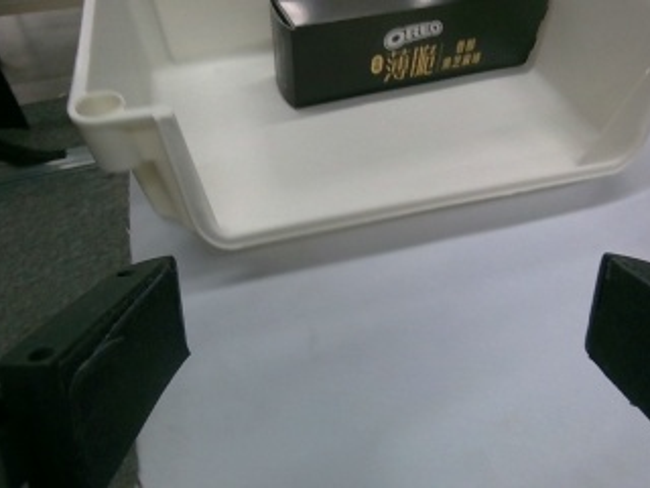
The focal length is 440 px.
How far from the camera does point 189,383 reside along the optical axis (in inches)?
7.26

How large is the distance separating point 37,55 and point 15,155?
0.559 metres

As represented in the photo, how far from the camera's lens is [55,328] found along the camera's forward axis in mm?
68

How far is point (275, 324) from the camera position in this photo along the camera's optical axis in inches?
7.92

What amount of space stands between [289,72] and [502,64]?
164 millimetres

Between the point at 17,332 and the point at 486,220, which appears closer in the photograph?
the point at 486,220

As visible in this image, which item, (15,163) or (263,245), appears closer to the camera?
(263,245)

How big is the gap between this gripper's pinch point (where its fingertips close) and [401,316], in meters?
0.098

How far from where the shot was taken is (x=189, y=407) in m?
0.179

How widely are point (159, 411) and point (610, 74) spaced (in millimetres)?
310

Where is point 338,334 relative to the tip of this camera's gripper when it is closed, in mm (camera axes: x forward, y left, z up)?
(85, 8, -33)

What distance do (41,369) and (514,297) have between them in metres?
0.201

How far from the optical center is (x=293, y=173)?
0.260 meters

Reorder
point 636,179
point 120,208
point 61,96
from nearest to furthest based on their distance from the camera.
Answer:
point 636,179 → point 120,208 → point 61,96

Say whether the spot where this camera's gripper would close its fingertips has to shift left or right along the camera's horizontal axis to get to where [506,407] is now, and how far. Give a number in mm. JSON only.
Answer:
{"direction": "right", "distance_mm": 62}

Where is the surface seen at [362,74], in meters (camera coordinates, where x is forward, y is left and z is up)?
(0.288, -0.025, 0.111)

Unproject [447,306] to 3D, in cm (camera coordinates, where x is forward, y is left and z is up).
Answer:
(20.8, -5.9, -3.0)

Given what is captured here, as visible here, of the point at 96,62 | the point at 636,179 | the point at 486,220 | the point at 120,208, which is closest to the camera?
the point at 96,62

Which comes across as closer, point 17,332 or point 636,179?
point 636,179

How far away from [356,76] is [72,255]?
102.5 centimetres

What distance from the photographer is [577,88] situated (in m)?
0.292

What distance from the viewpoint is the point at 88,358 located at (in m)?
0.065

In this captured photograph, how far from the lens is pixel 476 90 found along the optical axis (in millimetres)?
314

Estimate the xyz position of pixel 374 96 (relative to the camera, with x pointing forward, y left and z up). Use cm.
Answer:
(30.6, -3.5, 10.3)

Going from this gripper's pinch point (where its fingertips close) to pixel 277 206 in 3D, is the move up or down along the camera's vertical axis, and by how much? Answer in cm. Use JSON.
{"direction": "up", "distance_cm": 2.8}

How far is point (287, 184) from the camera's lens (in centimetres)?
25.5

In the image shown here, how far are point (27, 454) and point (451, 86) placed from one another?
12.63 inches
